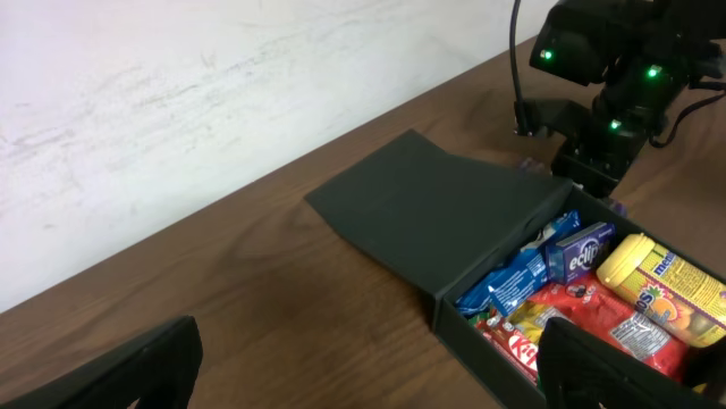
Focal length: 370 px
**Suppose the lid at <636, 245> is dragged straight away from the blue packet at <513, 282>. Which way does it move in the camera's view, right or left?**
right

**To start with the rightmost of the two items in the image, which should the arm pick up, the blue packet at <513, 282> or the lid?**
the lid

